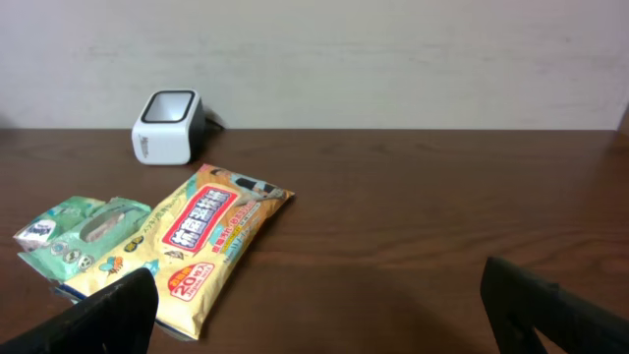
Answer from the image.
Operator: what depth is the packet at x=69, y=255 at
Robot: Approximately 11.6 inches.
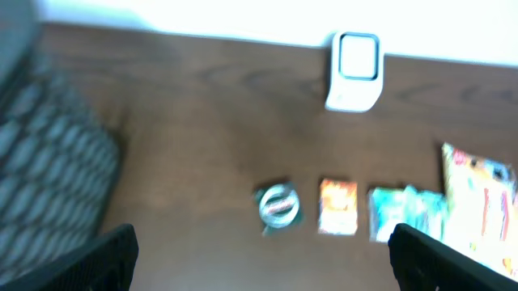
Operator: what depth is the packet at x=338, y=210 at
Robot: Approximately 15.7 inches.
